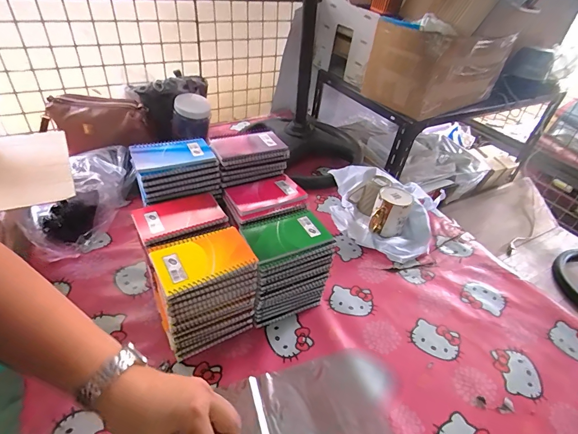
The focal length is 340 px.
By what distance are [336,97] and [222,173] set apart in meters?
0.951

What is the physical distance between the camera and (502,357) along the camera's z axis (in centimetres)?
58.3

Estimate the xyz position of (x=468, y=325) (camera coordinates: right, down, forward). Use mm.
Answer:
(332, 201, 632)

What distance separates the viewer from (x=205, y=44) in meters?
1.039

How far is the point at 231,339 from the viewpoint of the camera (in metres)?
0.570

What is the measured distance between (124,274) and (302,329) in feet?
1.166

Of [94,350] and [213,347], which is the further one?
[213,347]

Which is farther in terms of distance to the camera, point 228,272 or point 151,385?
point 228,272

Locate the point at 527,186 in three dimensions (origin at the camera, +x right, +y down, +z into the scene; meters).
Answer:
(1.023, -0.131, 1.469)

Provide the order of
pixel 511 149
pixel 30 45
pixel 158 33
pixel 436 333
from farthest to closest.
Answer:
pixel 511 149
pixel 158 33
pixel 30 45
pixel 436 333

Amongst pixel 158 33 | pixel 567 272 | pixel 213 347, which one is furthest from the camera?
pixel 567 272

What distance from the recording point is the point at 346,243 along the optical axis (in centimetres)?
77.8

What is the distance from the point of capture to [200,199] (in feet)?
1.963

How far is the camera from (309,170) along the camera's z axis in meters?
1.026

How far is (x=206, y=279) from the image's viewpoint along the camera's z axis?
457 mm

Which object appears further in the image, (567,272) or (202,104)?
(567,272)

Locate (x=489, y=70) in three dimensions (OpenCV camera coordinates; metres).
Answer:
(0.588, -0.429, 1.001)

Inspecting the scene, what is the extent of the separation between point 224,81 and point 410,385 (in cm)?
101.7

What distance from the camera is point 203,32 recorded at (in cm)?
102.0

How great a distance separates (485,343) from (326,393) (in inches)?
12.08

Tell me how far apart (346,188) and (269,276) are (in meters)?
0.468

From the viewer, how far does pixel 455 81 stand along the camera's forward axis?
96.3cm

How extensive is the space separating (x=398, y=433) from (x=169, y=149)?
588 millimetres
